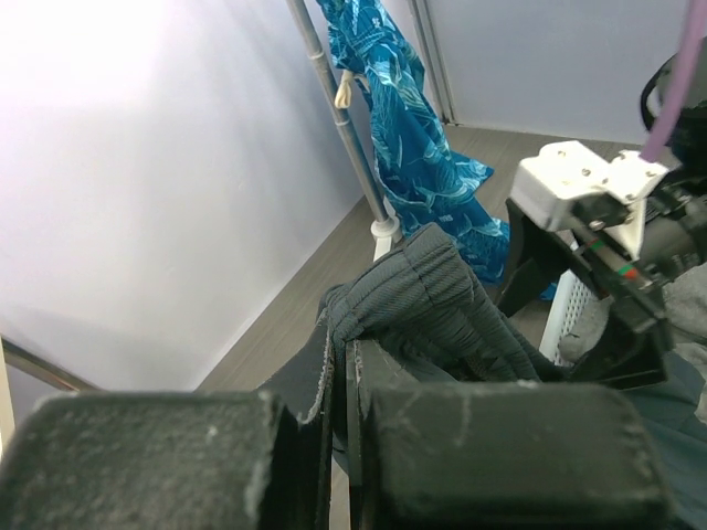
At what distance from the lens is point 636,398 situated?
1.183ft

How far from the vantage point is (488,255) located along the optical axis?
511 mm

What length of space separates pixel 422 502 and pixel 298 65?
798 millimetres

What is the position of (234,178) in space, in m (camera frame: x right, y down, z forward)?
(-0.197, -0.147, 0.712)

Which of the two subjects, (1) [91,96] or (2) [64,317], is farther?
(2) [64,317]

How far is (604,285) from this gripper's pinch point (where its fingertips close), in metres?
0.190

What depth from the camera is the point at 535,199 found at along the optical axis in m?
0.241

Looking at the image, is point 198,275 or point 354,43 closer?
point 354,43

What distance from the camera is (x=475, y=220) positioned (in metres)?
0.469

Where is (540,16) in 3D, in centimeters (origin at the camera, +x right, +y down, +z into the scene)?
(31.7, -42.9, 73.1)

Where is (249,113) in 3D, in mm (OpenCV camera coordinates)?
(-170, -248, 695)

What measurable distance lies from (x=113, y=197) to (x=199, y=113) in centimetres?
17.4

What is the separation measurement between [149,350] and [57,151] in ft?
1.061

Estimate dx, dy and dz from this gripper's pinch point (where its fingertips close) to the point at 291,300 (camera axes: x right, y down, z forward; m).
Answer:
(-0.115, 0.044, 0.662)

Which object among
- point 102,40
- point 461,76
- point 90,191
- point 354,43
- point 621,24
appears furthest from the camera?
point 461,76

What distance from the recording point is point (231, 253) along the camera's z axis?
74.9 centimetres

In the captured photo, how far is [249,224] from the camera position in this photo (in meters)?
0.757

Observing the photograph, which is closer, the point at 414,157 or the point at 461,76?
the point at 414,157

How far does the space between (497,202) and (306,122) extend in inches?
14.67

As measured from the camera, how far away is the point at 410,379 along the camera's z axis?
0.296 feet

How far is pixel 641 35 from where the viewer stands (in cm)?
65.9

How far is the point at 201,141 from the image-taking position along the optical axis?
65.4 cm

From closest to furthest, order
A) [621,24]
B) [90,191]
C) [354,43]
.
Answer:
[354,43]
[90,191]
[621,24]

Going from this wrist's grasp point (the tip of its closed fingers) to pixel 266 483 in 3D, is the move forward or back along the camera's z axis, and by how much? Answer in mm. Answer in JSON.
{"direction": "back", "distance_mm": 118}

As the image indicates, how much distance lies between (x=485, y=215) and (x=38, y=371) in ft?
1.824

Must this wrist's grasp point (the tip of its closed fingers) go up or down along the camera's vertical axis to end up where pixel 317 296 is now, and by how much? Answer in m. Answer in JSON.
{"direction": "down", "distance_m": 0.035}

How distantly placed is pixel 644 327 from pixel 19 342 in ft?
2.237
